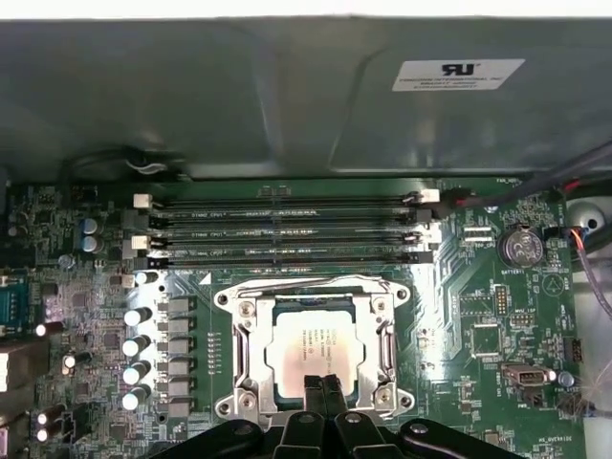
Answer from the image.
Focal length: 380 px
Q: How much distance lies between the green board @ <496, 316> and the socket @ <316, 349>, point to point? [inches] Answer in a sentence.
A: From the green board @ <496, 316> to the socket @ <316, 349> it is 4 in.
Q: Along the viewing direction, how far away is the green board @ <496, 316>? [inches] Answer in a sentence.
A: The camera sees the green board @ <496, 316> at a depth of 8 in.
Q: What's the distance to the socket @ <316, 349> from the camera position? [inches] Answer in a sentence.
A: From where the picture was taken, the socket @ <316, 349> is about 7 in away.
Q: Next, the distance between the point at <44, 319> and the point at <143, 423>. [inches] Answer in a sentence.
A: The 3D distance between the point at <44, 319> and the point at <143, 423> comes to 3 in.
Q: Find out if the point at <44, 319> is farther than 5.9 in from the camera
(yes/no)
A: yes
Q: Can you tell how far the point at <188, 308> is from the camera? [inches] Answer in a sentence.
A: The distance from the camera to the point at <188, 308> is 8 in.
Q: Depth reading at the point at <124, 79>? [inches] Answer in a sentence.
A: The scene depth at the point at <124, 79> is 4 in.
